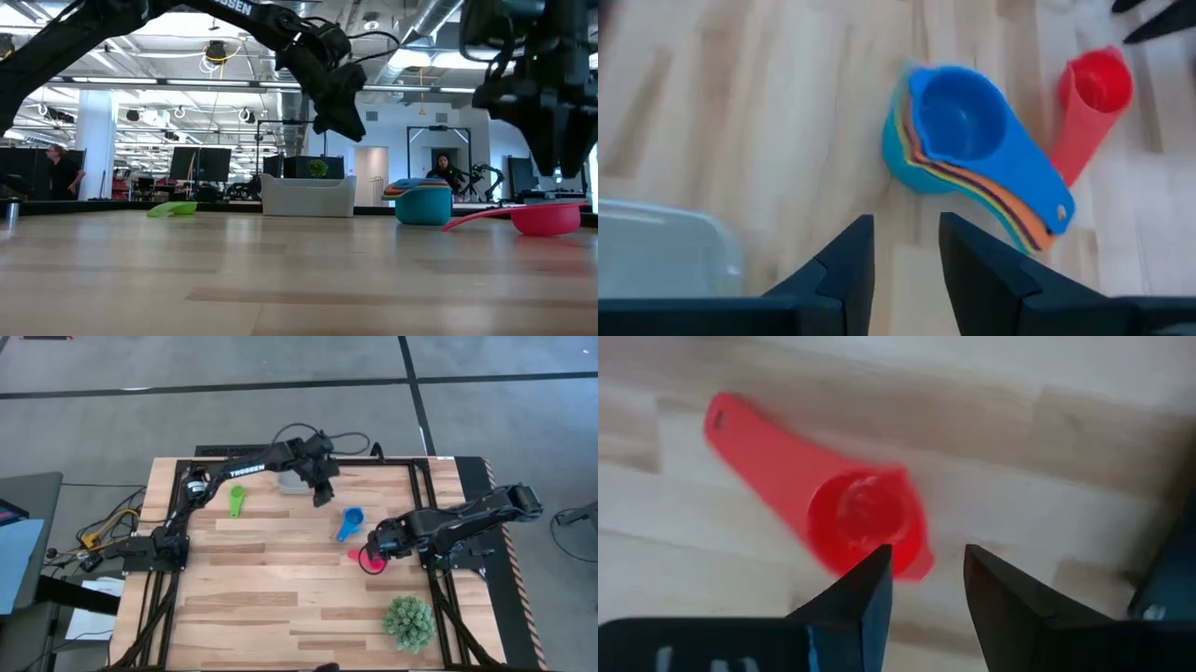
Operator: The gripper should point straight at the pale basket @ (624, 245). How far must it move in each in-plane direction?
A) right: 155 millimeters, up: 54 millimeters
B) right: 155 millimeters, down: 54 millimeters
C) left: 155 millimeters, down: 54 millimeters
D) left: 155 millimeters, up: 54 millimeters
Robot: C
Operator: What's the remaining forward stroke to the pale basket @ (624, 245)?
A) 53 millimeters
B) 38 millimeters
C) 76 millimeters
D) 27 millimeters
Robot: C
